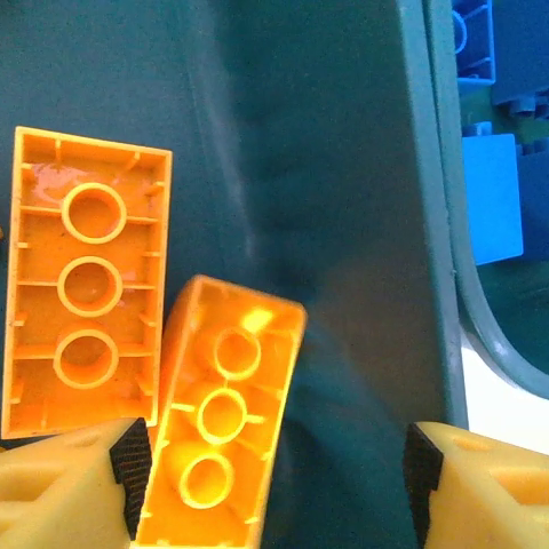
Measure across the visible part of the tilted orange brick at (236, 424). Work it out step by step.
Actual size ≈ 3.0 cm
Endpoints: (160, 409), (278, 433)
Apparent size = √((278 − 160)² + (433 − 409)²) = 120 px
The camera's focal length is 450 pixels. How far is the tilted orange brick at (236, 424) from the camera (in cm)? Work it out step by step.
Distance from the camera = focal length × actual size / apparent size = 450 × 3.0 / 120 = 11.2 cm
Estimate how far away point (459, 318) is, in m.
0.091
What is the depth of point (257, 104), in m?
0.116
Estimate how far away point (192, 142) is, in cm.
12.6
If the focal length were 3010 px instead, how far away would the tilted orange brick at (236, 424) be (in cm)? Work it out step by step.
Distance from the camera = focal length × actual size / apparent size = 3010 × 3.0 / 120 = 75.2 cm
